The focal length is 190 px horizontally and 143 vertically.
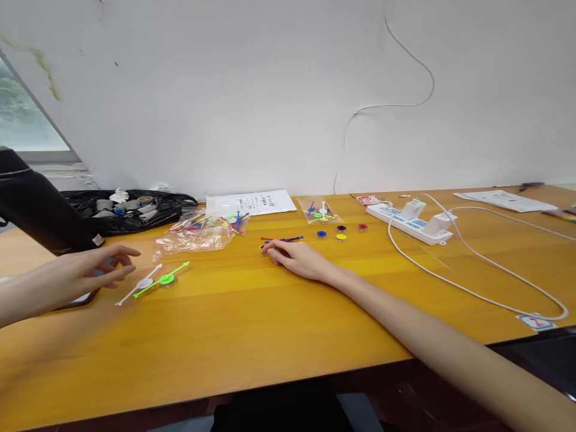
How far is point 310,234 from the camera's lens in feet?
1.60

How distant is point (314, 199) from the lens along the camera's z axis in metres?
0.63

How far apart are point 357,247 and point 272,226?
222 mm

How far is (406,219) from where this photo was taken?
1.722 feet

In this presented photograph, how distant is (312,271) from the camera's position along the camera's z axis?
32.0 cm

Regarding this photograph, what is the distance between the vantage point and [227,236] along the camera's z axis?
0.45 metres

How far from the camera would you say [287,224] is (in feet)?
1.71

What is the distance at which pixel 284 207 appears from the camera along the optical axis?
61.5cm

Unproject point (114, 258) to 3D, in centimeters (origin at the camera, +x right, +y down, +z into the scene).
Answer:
(-28.7, 9.3, 31.0)

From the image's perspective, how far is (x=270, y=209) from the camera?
23.74 inches

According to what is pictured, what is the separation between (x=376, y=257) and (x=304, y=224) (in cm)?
20.2

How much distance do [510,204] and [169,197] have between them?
1.15 metres

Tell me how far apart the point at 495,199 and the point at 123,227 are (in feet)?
4.02

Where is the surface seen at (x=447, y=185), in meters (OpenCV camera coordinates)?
(0.644, -0.163, 0.779)

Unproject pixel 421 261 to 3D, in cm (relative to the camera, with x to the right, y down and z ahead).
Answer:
(28.1, 12.6, 40.6)

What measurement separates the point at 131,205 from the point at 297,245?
1.779 ft

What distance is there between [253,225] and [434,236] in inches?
17.62

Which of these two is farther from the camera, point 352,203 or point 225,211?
point 352,203

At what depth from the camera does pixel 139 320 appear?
0.899ft
